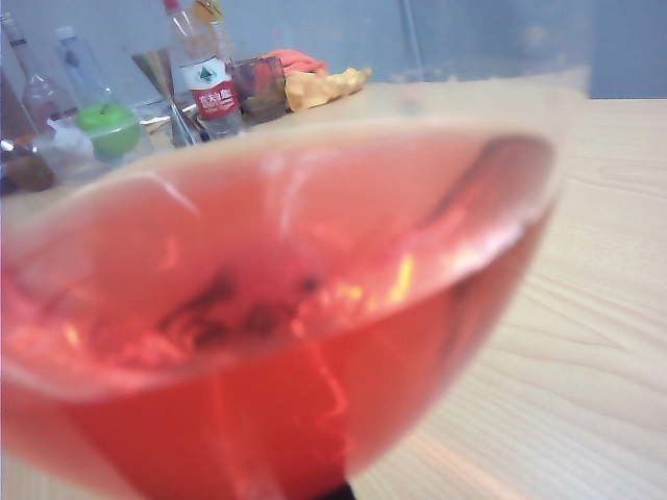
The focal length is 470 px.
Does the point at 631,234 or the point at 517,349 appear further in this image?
the point at 631,234

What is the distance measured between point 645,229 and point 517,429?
0.15m

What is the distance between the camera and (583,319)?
207 mm

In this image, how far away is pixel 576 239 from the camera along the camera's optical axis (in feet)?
0.86

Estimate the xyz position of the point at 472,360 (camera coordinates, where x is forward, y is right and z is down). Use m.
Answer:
(0.203, 0.057, 0.048)

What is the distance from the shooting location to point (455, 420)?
0.586 feet

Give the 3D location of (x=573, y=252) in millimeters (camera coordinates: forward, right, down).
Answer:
(251, 123, 2)

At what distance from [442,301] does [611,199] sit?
13.8 cm

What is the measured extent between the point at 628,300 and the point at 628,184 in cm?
12.0

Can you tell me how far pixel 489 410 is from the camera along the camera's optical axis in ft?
0.58

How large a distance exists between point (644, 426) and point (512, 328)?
0.214 ft

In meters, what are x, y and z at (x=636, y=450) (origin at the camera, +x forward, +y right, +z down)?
(0.151, 0.094, 0.064)

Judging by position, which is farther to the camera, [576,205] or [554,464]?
[576,205]

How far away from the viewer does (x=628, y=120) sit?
38.8 cm

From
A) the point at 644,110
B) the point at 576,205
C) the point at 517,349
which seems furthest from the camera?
the point at 644,110

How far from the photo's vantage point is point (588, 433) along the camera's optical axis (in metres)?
0.16

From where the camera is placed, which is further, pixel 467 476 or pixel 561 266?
pixel 561 266

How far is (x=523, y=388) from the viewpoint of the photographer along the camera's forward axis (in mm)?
183

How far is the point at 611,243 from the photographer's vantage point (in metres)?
0.25

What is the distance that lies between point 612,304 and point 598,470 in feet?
0.28

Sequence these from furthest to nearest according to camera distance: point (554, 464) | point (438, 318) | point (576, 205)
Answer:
1. point (576, 205)
2. point (438, 318)
3. point (554, 464)

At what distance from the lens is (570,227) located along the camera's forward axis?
0.27 meters

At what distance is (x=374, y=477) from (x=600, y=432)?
7.8 cm
